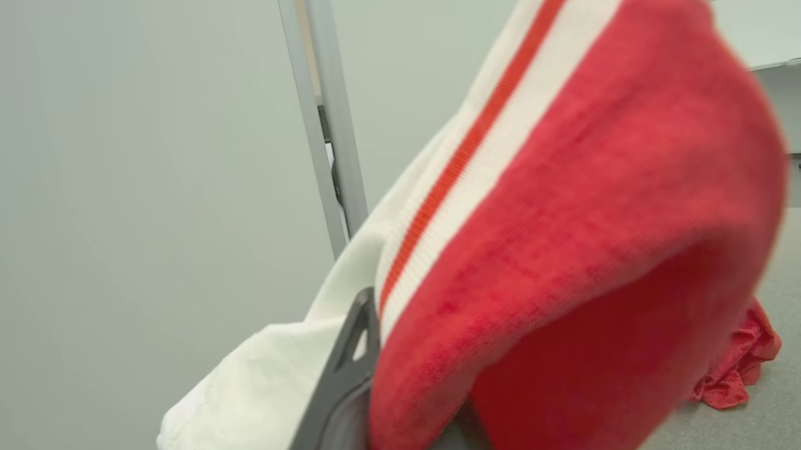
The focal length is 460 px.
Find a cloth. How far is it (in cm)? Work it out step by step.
Pixel: (753, 346)
Edge pixels: (712, 406), (769, 322)
Size in pixels = sqrt((769 - 712)**2 + (406 - 322)**2) = 102 px
Actual size ~ 10.4 cm
Distance = focal length * actual size / size in pixels = 460 * 10.4 / 102 = 46.9 cm
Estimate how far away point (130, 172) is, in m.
0.536
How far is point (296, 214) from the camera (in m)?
0.687
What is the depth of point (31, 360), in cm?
49.4
